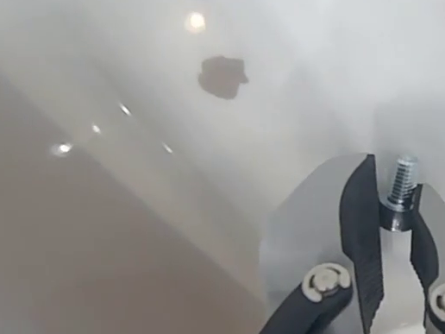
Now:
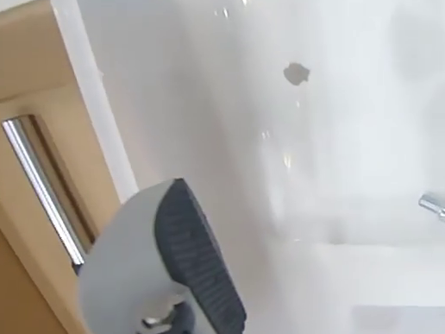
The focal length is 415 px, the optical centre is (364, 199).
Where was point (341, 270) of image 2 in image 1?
out of view
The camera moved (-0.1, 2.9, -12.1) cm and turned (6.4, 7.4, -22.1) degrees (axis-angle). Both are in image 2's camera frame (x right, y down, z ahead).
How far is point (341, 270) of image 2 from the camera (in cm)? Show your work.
Same point in image 1: out of view, so can't triangulate
Depth ≈ 26.9 cm
